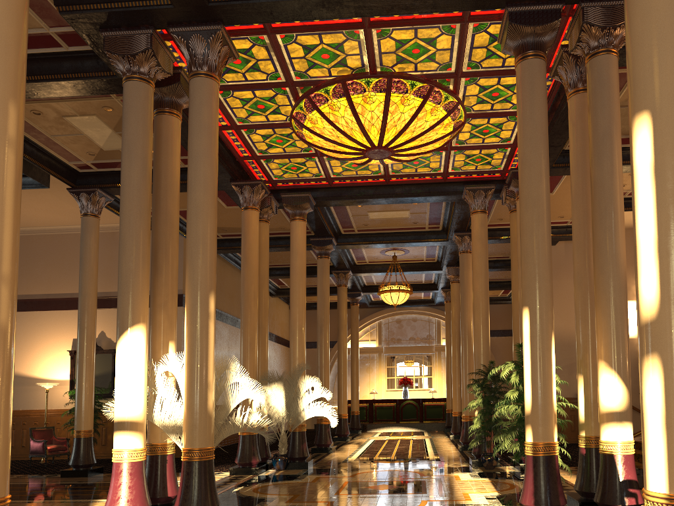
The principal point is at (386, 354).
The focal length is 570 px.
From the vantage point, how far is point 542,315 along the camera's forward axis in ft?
21.0

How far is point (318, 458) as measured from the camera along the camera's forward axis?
548 inches

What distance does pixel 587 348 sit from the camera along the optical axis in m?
7.18

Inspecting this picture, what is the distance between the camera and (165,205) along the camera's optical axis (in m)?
7.65

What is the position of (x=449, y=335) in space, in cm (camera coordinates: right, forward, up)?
(276, 2364, 83)

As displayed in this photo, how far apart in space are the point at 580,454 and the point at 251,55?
6956 millimetres

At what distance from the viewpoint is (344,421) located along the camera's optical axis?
771 inches

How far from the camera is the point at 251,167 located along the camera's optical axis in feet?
38.2

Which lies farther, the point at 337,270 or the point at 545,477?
the point at 337,270

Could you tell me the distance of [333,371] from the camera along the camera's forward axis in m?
28.5

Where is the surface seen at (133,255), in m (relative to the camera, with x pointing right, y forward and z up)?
(-2.95, 6.76, 1.17)

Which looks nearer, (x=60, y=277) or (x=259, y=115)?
(x=259, y=115)

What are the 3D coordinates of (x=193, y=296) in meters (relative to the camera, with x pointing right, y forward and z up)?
(-2.20, 6.66, 0.68)

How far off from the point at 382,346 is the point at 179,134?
20842 millimetres

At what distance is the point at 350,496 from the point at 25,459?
11326mm

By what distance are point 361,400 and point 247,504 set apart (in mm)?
17381

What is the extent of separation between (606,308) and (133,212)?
561 centimetres

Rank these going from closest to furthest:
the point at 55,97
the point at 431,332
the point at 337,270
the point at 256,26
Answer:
the point at 256,26, the point at 55,97, the point at 337,270, the point at 431,332

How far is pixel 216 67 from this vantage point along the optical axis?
695 centimetres

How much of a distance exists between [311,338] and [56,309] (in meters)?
14.3

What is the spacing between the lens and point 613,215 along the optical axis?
6431mm

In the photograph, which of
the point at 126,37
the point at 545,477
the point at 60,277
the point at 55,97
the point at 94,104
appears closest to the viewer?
the point at 545,477

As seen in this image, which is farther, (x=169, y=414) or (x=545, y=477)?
(x=169, y=414)
